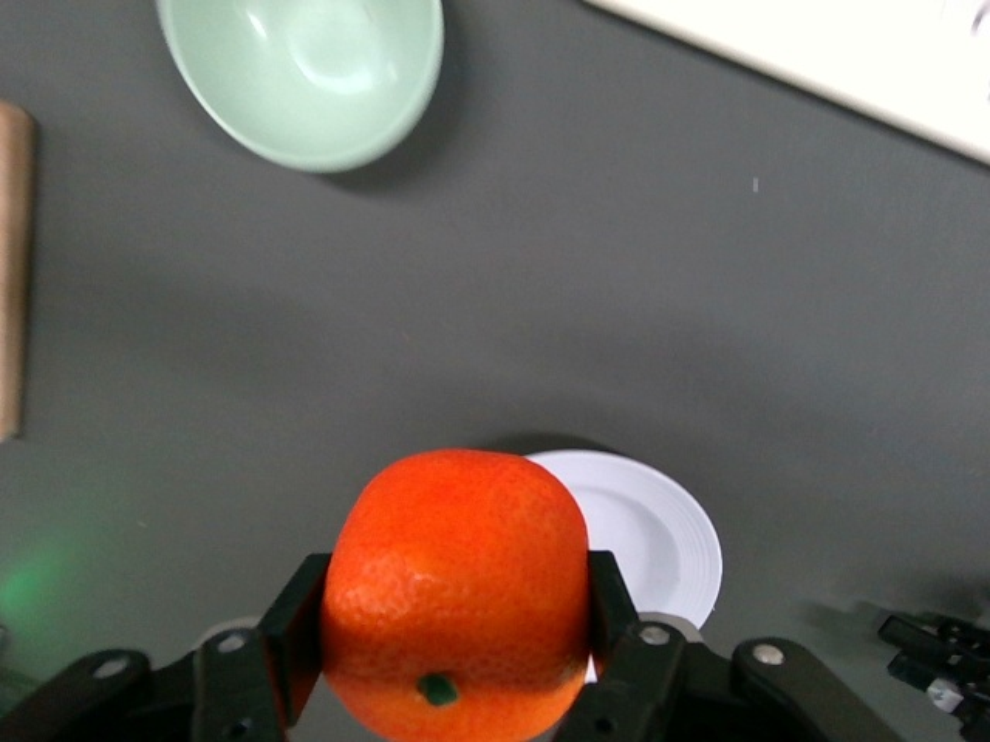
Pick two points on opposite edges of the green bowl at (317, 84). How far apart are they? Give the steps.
True size ≈ 12.6 cm
Edge pixels: (189, 85), (435, 85)
Apparent size = 435 - 189 = 246 px
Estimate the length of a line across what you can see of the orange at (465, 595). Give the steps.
True size ≈ 5.9 cm
Edge pixels: (324, 595), (587, 595)
Apparent size = 587 - 324 = 263 px
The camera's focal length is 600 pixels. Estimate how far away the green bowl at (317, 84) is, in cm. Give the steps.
Depth = focal length * true size / apparent size = 600 * 12.6 / 246 = 30.7 cm
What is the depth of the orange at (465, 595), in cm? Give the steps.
Depth = focal length * true size / apparent size = 600 * 5.9 / 263 = 13.5 cm
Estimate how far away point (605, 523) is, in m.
0.45
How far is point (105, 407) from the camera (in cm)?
43.8
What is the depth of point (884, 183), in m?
0.35
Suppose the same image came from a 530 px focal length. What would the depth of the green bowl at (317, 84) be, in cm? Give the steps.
Depth = focal length * true size / apparent size = 530 * 12.6 / 246 = 27.1 cm
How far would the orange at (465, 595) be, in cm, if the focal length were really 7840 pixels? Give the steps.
Depth = focal length * true size / apparent size = 7840 * 5.9 / 263 = 175.9 cm
